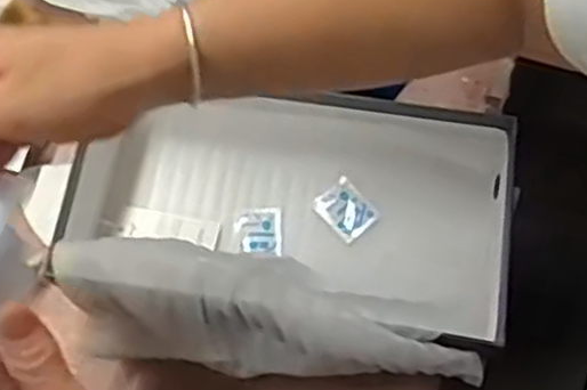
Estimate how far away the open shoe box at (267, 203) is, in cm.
59.6
